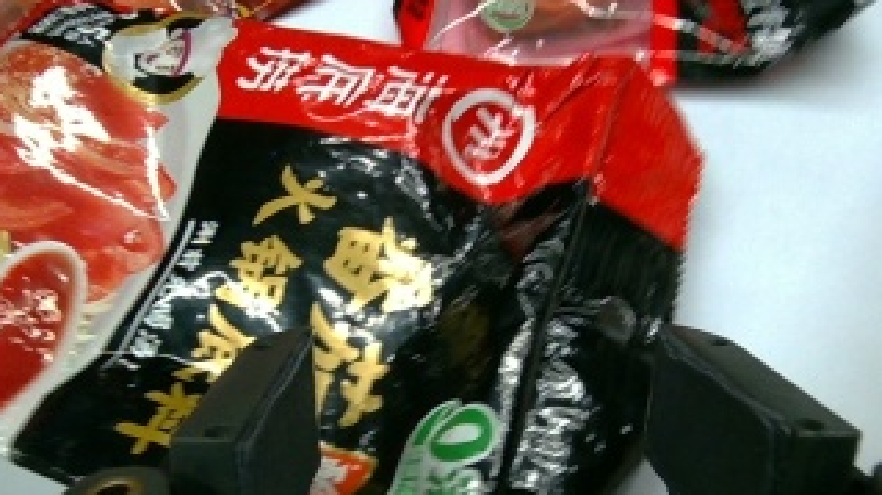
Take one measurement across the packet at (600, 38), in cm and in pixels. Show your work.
True span ~ 13.1 cm
Opposite edges: (402, 38), (814, 38)
Span in the image = 814 - 402 = 412 px
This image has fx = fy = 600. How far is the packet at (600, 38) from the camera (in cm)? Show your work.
Distance = focal length * true span / span in the image = 600 * 13.1 / 412 = 19.1 cm
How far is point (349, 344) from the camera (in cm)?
13.1
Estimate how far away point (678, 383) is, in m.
0.086
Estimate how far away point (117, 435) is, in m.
0.123
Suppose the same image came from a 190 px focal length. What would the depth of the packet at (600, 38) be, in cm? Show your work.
Distance = focal length * true span / span in the image = 190 * 13.1 / 412 = 6.0 cm
